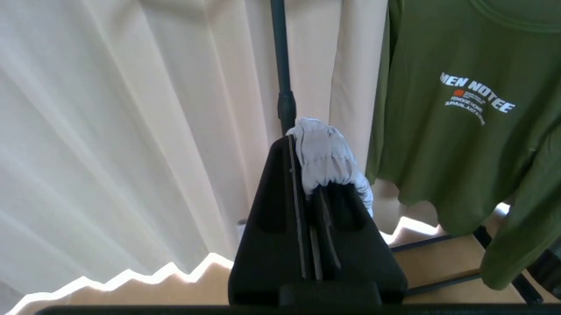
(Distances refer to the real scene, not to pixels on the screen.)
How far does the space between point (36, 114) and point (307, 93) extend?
2.030 feet

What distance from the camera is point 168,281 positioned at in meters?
1.182

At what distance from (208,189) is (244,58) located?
40.3cm

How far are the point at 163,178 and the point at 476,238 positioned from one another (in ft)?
3.847

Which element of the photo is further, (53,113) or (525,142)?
(53,113)

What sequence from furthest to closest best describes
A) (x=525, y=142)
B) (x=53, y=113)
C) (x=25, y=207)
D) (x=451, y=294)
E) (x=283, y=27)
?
(x=451, y=294) → (x=25, y=207) → (x=53, y=113) → (x=525, y=142) → (x=283, y=27)

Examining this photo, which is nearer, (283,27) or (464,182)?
(283,27)

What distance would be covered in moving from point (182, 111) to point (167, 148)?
176mm

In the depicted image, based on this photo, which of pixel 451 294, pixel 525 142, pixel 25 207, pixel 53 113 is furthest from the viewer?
pixel 451 294

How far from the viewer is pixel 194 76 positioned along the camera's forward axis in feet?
2.062

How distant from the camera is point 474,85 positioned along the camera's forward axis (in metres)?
0.540

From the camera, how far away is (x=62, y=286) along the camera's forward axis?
1183 millimetres

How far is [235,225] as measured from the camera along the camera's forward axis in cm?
99.7

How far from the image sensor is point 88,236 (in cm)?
96.3

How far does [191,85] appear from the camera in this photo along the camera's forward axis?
63.2 centimetres

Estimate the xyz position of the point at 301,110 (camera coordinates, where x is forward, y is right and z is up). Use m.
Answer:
(0.781, 0.070, 0.123)

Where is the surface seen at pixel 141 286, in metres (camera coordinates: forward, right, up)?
(1.184, -0.548, -0.534)

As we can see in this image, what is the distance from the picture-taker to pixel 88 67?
23.13 inches

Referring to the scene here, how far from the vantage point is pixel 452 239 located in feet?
3.775

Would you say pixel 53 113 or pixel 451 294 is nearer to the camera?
pixel 53 113

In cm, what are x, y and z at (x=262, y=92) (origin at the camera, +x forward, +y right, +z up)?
(64.3, -3.0, 14.2)

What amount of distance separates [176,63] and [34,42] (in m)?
0.239

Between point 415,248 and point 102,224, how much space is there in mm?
1139
